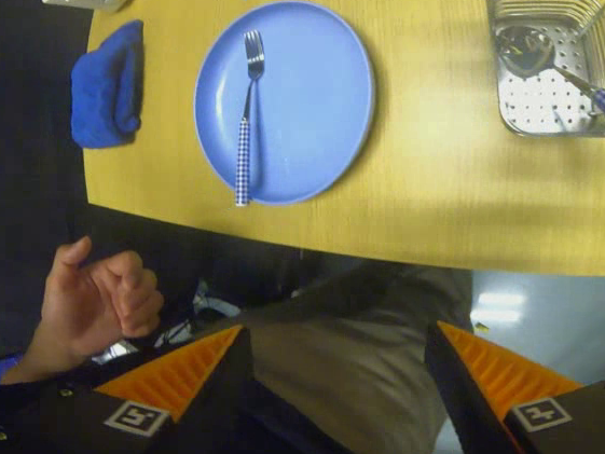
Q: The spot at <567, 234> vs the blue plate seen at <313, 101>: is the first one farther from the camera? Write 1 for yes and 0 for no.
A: 0
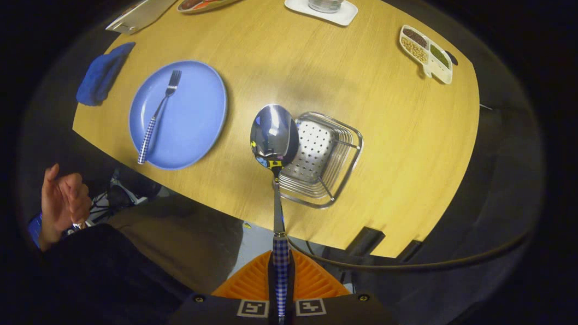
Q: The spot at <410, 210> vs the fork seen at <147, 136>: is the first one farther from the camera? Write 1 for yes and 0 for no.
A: 1
